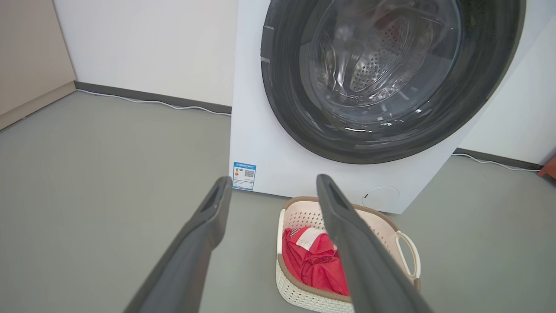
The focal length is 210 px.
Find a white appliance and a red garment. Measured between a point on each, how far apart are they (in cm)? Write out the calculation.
White appliance: pixel (367, 78), depth ≈ 52.5 cm
Red garment: pixel (313, 265), depth ≈ 49.1 cm
Difference in the image plane ≈ 46.8 cm
Depth difference = 52.5 − 49.1 = 3.4 cm
Straight-line distance = √(difference in the image plane² + depth difference²) = √(46.8² + 3.4²) = 46.9 cm
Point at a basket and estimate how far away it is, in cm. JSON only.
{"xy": [300, 214], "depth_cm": 59.8}
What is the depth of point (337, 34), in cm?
46.8
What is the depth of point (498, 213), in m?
0.961
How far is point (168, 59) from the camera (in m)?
1.050
